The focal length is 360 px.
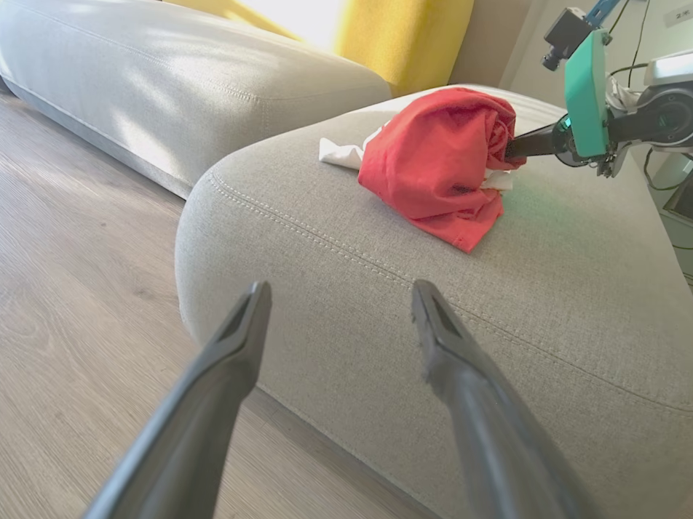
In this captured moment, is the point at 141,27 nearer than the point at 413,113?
No

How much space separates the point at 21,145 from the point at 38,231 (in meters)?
0.460

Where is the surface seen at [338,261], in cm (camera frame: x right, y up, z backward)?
(-0.8, -0.1, -30.9)

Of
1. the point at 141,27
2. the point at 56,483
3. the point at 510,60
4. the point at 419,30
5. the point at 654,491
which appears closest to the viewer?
the point at 654,491

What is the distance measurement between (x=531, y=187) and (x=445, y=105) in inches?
7.31

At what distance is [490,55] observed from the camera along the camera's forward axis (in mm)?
1094

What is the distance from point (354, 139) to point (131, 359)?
0.459 m

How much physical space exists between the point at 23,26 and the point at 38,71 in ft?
0.424

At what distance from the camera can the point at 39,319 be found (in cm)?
56.7

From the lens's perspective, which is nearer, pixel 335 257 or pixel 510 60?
pixel 335 257

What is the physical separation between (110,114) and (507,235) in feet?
2.909

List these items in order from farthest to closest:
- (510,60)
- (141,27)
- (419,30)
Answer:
(510,60) > (419,30) > (141,27)

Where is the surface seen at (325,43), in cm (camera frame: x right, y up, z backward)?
(-6.5, 64.3, -104.1)

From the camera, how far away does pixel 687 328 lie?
280 mm

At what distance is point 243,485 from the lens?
1.441ft

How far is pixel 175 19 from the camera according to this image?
86.8 centimetres

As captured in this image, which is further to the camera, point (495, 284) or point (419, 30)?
point (419, 30)

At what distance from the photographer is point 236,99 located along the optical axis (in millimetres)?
628

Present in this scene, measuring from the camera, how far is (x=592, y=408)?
0.247 m

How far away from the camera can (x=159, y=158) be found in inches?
30.33

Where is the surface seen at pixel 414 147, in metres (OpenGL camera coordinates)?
(0.054, 0.089, -0.284)

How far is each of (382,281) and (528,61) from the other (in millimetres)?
1318

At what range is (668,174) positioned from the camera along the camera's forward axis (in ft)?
3.593
